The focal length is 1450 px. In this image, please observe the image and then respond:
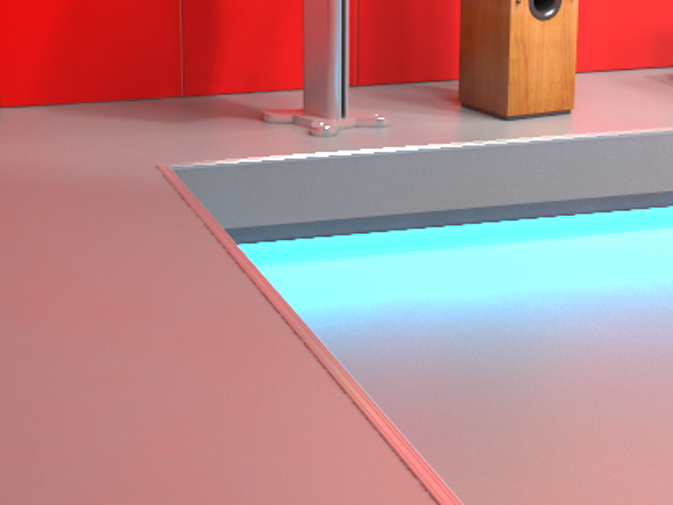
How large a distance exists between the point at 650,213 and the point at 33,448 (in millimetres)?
2322

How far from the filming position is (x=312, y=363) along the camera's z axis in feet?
6.74

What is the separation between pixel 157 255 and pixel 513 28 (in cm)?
139

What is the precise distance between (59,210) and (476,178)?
105 cm

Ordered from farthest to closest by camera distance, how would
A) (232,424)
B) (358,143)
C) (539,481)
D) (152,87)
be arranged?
(152,87), (358,143), (539,481), (232,424)

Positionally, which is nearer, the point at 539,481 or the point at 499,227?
the point at 539,481

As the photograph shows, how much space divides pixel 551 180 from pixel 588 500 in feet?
4.50

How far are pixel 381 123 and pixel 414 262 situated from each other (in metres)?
0.41

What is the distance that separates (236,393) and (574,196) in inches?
67.9

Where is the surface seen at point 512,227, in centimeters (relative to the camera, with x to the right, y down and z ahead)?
(43, -6, 362)

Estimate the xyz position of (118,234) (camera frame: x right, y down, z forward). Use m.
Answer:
(-0.40, -0.03, 2.67)

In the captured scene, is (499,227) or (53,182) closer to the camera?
(53,182)

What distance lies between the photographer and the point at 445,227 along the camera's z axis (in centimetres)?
362

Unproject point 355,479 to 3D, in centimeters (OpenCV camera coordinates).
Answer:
(2, 26, 171)

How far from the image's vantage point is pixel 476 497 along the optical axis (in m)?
2.22

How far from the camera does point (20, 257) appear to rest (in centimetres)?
253

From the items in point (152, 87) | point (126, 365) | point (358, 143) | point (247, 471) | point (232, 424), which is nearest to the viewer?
point (247, 471)

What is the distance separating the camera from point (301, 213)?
3293 mm

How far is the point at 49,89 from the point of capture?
382cm

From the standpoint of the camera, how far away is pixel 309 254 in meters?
3.40

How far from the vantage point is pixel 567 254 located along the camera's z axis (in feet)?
11.2

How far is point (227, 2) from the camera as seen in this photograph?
391 centimetres

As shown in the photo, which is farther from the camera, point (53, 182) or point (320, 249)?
point (320, 249)
